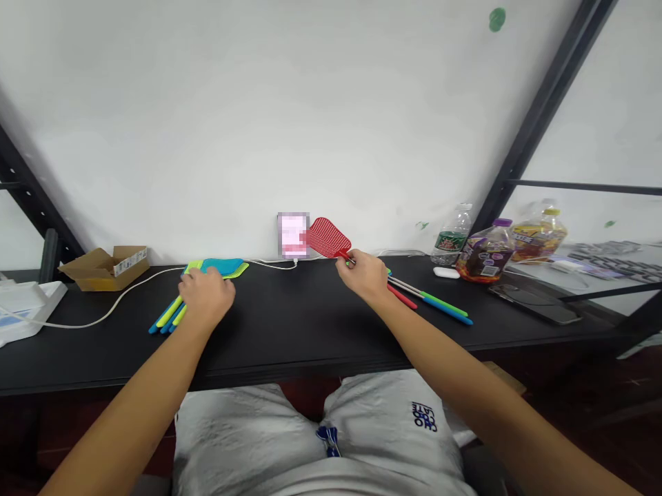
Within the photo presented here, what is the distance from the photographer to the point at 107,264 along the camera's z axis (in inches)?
19.84

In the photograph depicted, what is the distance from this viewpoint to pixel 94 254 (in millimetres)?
492

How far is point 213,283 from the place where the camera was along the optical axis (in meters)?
0.359

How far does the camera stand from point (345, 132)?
1.770 feet

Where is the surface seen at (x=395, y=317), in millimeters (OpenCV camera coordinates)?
(100, 146, 362)

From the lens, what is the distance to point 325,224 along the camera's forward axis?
0.412 metres

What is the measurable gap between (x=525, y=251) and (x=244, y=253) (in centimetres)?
82.2

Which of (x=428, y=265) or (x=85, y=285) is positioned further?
(x=428, y=265)

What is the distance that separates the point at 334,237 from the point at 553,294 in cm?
56.1

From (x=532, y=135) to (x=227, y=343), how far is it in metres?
0.917

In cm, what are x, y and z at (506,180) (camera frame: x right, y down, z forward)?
(46.4, -23.9, 65.1)

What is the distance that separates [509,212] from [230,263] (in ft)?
2.848

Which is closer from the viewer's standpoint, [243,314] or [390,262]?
[243,314]

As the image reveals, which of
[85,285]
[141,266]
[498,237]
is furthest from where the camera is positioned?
[498,237]

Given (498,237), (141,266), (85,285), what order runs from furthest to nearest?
(498,237) → (141,266) → (85,285)

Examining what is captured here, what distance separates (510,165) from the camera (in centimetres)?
63.0

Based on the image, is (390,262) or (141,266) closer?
(141,266)

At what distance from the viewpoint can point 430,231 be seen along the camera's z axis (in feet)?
2.400

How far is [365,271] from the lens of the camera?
1.297 ft

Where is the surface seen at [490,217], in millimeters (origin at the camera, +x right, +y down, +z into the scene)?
(470, -122, 720)

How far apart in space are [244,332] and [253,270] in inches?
8.00

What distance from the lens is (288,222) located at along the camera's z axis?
1.945 ft

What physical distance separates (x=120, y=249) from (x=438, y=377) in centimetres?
78.4
